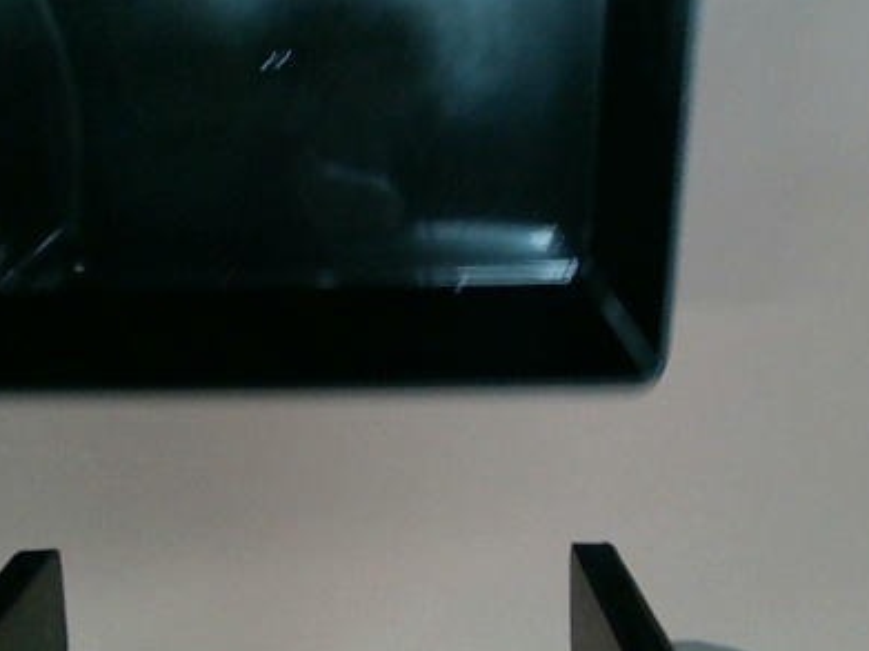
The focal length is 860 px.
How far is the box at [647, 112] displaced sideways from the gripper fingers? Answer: right by 12.7cm
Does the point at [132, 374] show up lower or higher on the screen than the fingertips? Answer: higher
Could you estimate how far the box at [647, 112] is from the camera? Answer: approximately 35.9cm
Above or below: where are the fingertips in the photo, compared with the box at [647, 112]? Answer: below
